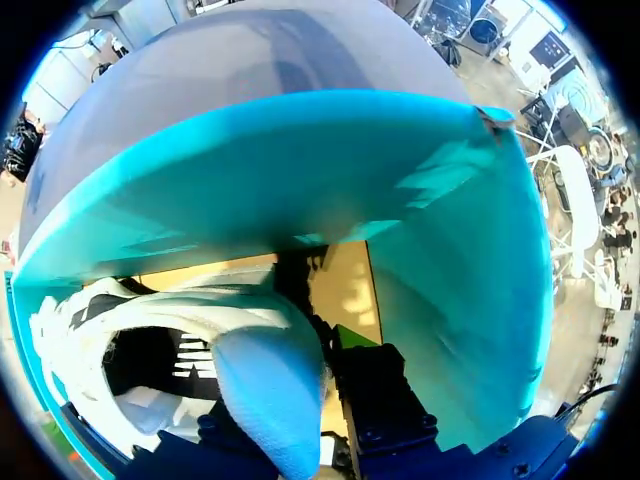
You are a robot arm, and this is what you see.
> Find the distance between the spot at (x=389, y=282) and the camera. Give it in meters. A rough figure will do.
0.13 m
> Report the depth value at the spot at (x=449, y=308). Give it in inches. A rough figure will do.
3 in
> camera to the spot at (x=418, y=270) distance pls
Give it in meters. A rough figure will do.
0.09 m
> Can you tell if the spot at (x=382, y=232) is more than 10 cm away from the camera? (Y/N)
Y
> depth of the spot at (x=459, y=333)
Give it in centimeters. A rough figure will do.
6 cm
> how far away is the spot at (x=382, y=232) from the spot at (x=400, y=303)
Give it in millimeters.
45 mm
